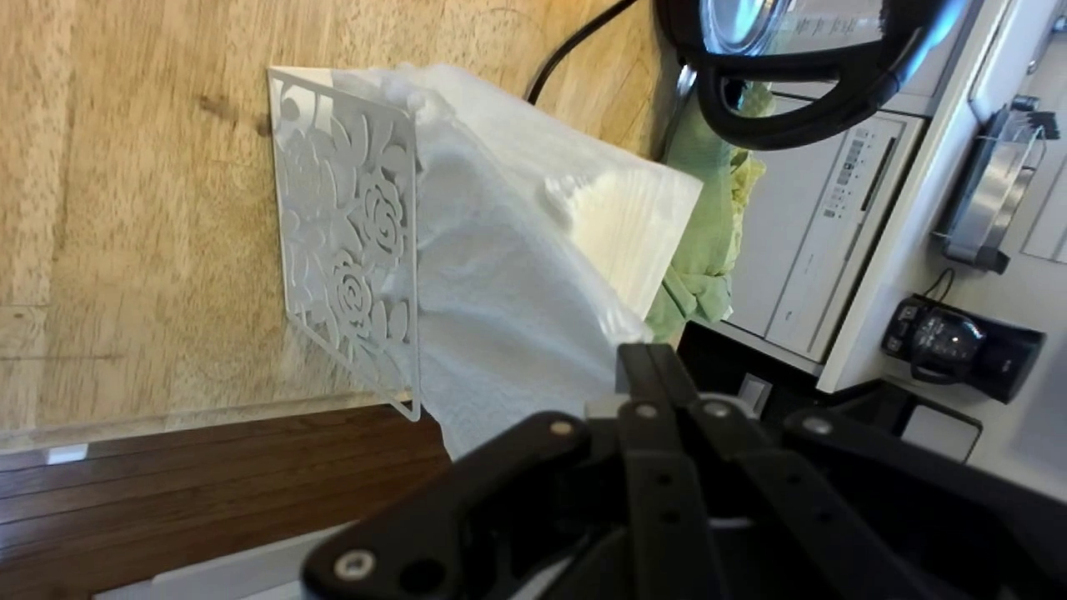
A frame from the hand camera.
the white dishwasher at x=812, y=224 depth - 157.8 centimeters.
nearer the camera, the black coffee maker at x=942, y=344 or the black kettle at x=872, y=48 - The black kettle.
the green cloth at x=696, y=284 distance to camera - 65.5 centimeters.
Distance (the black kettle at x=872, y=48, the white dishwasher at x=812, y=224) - 121.8 centimeters.
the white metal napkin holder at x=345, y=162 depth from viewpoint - 28.8 centimeters.
